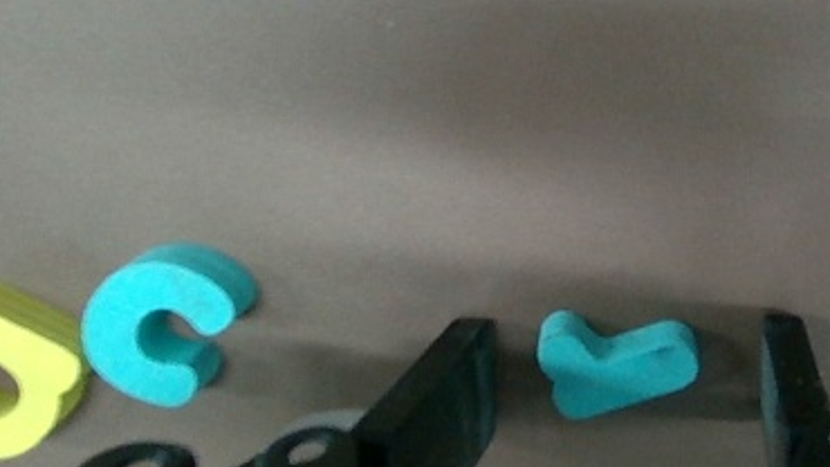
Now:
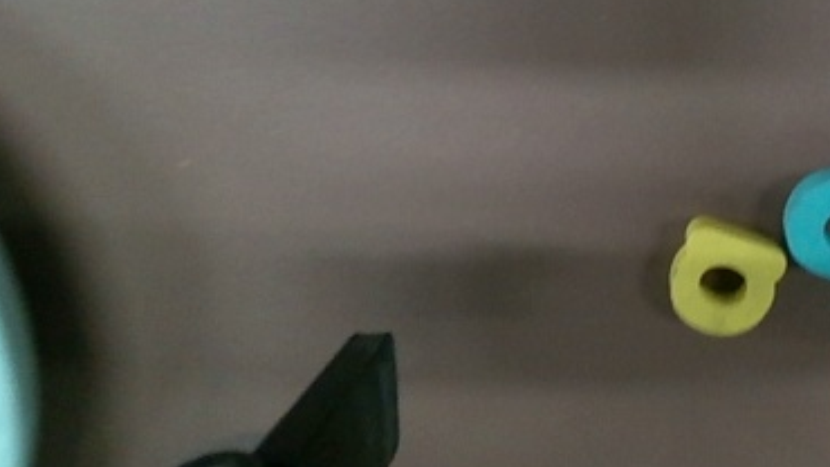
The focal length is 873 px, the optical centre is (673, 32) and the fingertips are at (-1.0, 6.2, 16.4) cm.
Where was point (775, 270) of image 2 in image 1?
[62, 376]
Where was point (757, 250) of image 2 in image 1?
[42, 344]
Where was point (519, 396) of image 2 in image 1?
out of view
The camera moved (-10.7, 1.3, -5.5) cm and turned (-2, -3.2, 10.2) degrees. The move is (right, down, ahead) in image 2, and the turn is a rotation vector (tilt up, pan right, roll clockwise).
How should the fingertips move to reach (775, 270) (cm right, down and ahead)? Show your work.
Same point in image 1: (62, 376)
Lens distortion: small
Without the rotation = (62, 376) rotated by (2, 3.2, -10.2) degrees = (203, 423)
Disparity in x = 203 - 775 = -572 px
Pixels from centre = 203 - 673 = -470 px
Depth = (focal length * move right - pixels from centre * move ahead) / disparity = (873 * (-10.7) - (-470) * (-5.5)) / (-572) = (-9341.1 - 2585) / (-572) = -11926.1 / (-572) = 20.8 cm
Right of the camera = (x - centre x) * depth / focal length = (775 - 673) * 20.8 / 873 = 2.4 cm
Down from the camera = (y - centre y) * depth / focal length = (270 - 32) * 20.8 / 873 = 5.7 cm
From the fingertips = (right, down, depth) - fingertips = (2.4, 5.7, 20.8) - (-1.0, 6.2, 16.4) = (3.4, -0.5, 4.4) cm
Would the fingertips close on that exact spot? no
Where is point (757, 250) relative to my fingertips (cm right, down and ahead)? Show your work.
Same point in image 1: (42, 344)
Lens distortion: small
Without the rotation = (42, 344) rotated by (2, 3.2, -10.2) degrees = (179, 397)
Disparity in x = 179 - 757 = -578 px
Pixels from centre = 179 - 673 = -494 px
Depth = (focal length * move right - pixels from centre * move ahead) / disparity = (873 * (-10.7) - (-494) * (-5.5)) / (-578) = (-9341.1 - 2717) / (-578) = -12058.1 / (-578) = 20.9 cm
Right of the camera = (x - centre x) * depth / focal length = (757 - 673) * 20.9 / 873 = 2.0 cm
Down from the camera = (y - centre y) * depth / focal length = (250 - 32) * 20.9 / 873 = 5.2 cm
From the fingertips = (right, down, depth) - fingertips = (2.0, 5.2, 20.9) - (-1.0, 6.2, 16.4) = (3.0, -1.0, 4.5) cm
Would the fingertips close on that exact spot? no
